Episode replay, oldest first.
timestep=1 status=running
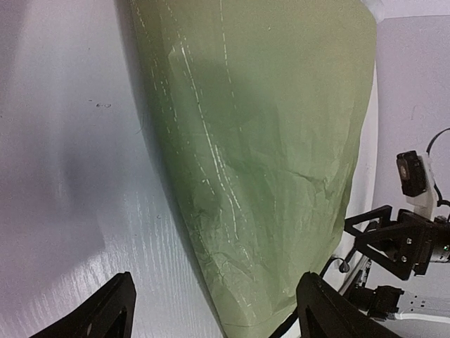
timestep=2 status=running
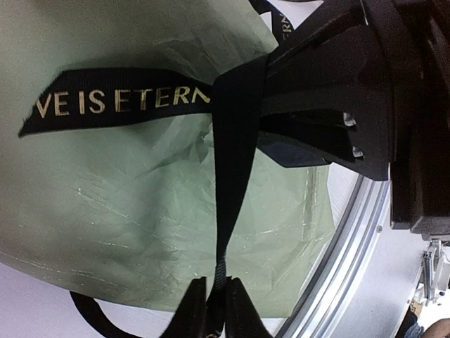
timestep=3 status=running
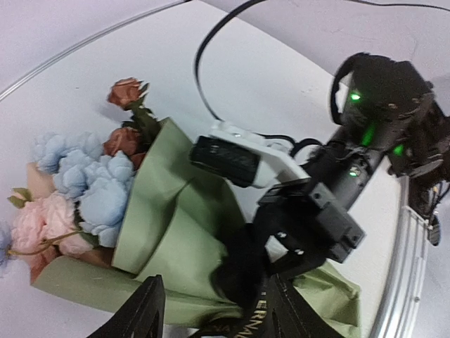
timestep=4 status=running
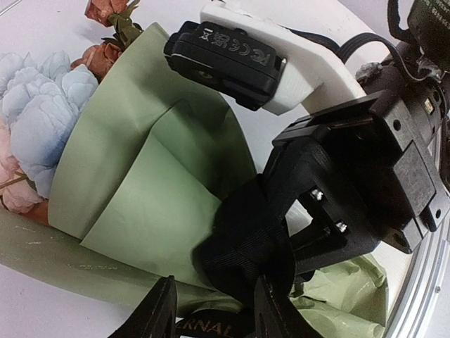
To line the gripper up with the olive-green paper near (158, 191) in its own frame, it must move thirty-two millimetres up.
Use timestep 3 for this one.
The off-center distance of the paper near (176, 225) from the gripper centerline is thirty-four millimetres left.
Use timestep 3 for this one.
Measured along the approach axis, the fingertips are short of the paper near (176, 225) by seventy-eight millimetres.
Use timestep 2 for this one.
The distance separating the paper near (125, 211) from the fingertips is fifty-six millimetres.
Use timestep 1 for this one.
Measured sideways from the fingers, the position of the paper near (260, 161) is twenty-two millimetres right.
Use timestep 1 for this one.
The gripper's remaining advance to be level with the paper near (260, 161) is fifty-seven millimetres.
